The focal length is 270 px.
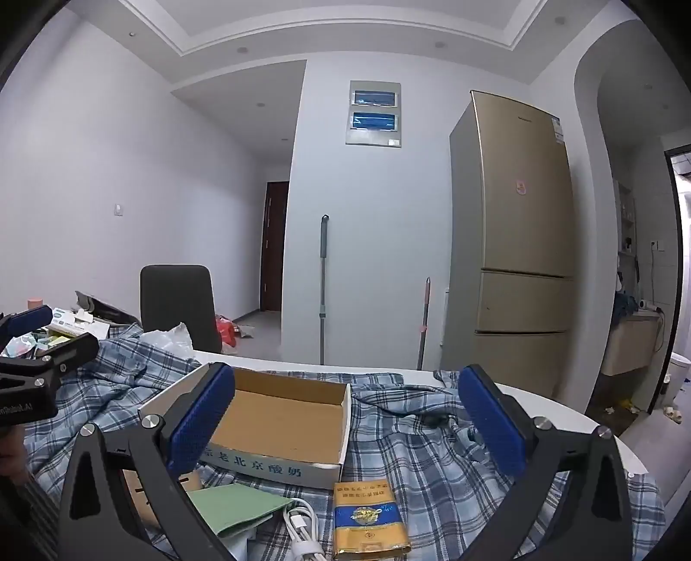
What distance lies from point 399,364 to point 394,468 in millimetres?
1299

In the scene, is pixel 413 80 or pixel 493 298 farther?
pixel 413 80

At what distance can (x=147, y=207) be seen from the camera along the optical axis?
162.0 centimetres

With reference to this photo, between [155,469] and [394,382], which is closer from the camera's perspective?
[155,469]

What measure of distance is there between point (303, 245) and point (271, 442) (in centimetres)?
127.9

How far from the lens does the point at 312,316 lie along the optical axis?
1.499 m

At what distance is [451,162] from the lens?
1.344 m

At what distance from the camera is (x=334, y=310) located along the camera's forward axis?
1484 millimetres

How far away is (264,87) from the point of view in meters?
1.742

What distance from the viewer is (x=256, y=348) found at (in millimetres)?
2646

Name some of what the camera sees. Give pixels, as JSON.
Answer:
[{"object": "gold-blue pack", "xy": [367, 521]}, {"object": "white cable", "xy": [302, 531]}, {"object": "green paper", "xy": [237, 505]}]

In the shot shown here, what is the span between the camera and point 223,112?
2.083 meters

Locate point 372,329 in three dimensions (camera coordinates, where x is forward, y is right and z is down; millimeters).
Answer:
(1474, 160, 229)

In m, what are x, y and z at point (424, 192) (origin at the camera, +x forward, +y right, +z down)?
(1.383, 0.454, -0.542)

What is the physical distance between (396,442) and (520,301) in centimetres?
92.6

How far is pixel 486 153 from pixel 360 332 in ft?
3.675

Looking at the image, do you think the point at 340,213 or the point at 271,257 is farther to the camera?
the point at 271,257

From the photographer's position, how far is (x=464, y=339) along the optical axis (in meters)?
1.074
